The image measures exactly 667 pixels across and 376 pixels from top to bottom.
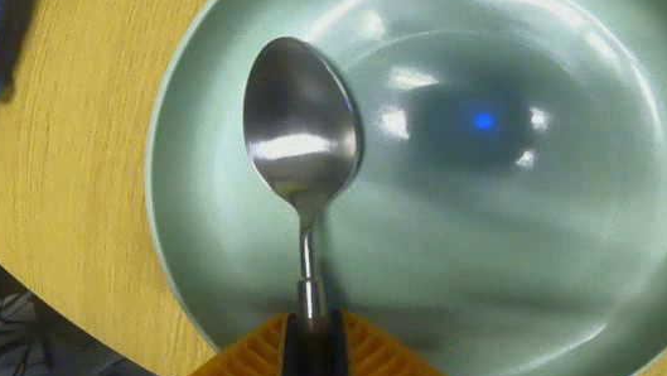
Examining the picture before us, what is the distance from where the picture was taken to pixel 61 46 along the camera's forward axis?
6.58 inches

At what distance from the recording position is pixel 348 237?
14.3cm

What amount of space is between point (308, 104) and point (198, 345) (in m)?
0.143

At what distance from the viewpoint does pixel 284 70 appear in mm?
131

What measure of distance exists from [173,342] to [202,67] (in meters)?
0.155

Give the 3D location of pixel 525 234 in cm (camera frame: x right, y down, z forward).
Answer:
(6.6, 1.9, 12.8)

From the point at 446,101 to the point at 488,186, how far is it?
0.035m

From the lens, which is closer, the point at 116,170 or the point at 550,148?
the point at 550,148

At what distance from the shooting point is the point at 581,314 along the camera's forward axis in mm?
123

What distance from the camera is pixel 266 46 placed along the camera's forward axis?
0.130 m

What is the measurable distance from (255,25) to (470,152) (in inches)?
3.41

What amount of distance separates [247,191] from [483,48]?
99 mm

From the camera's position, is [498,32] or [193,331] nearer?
[498,32]

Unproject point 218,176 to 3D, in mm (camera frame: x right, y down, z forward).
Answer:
(-41, -4, 142)

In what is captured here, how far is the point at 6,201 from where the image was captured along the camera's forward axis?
0.663 ft

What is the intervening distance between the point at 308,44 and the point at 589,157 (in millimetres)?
106

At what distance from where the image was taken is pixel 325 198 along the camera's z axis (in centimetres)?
13.9

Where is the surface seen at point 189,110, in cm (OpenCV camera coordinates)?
(-4.9, -2.9, 12.9)

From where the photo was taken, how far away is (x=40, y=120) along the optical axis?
0.180m

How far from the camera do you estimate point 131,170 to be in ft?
0.552
